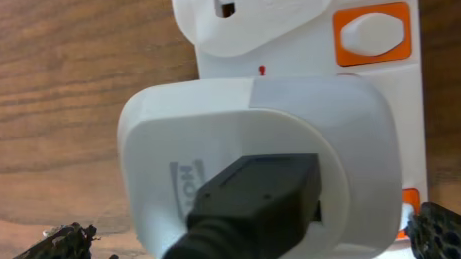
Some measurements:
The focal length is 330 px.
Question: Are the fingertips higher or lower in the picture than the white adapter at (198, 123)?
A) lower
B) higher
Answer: A) lower

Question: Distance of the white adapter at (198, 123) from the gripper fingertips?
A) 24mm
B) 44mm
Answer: B) 44mm

